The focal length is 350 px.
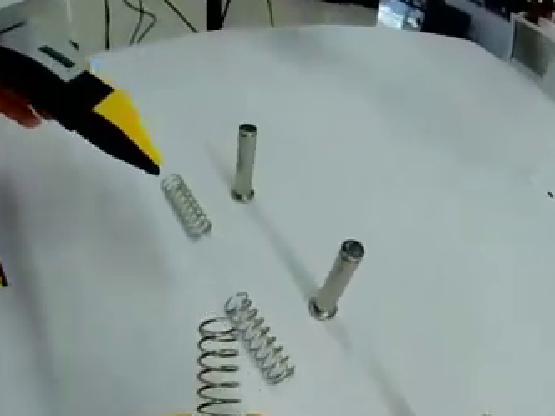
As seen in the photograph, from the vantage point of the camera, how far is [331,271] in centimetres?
17.4

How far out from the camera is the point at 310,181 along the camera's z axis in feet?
0.921

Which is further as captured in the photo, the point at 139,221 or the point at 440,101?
the point at 440,101

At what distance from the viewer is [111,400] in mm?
143

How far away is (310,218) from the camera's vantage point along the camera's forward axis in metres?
0.252

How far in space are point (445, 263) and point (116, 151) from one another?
231 mm

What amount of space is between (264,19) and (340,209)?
10.110ft

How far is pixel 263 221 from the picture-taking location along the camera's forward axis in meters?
0.243

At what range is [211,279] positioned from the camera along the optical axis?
20.4cm

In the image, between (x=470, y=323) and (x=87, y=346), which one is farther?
(x=470, y=323)

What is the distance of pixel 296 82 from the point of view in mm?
412

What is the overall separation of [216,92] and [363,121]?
159 millimetres

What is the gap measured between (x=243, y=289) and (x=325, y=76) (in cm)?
33.5

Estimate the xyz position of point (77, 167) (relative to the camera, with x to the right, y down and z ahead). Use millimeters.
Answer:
(-164, -39, 262)

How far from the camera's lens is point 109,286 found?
7.47 inches

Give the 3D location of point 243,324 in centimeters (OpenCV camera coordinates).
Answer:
(-1.8, 6.4, 18.6)

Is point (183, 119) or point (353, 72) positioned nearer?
point (183, 119)
